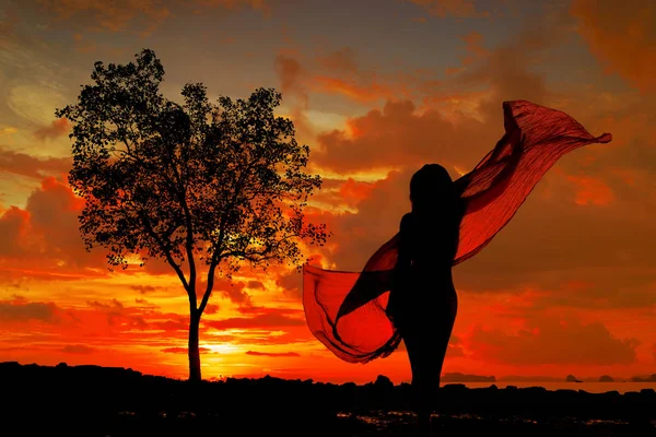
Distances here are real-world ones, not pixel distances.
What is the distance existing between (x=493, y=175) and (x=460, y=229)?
0.97 m

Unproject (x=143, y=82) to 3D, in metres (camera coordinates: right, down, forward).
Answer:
(-9.06, -6.69, 31.02)

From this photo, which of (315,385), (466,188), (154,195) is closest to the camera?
(466,188)

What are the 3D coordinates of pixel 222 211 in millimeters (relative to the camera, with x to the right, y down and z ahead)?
(-5063, -341, 30266)

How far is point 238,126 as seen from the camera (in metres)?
31.5

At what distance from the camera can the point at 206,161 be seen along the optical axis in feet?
100

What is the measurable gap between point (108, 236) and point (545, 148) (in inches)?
953

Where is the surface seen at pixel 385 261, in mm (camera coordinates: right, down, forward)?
(880, 662, 9672)

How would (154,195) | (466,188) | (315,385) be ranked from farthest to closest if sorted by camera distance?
(154,195)
(315,385)
(466,188)

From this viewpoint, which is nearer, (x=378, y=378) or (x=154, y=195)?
(x=378, y=378)

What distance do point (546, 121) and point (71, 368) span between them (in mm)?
18389

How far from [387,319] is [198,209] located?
833 inches

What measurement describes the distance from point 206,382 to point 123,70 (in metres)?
16.2

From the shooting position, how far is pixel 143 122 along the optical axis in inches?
1204

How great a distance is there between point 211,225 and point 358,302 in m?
20.8

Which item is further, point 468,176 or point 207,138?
point 207,138

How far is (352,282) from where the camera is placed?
34.2ft

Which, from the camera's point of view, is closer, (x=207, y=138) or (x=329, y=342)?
(x=329, y=342)

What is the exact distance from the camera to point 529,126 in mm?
9844

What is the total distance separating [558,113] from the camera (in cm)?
1016

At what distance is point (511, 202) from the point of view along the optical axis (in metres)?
9.84

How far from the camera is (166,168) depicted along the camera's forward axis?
30531mm

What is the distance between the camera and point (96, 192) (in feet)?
97.3
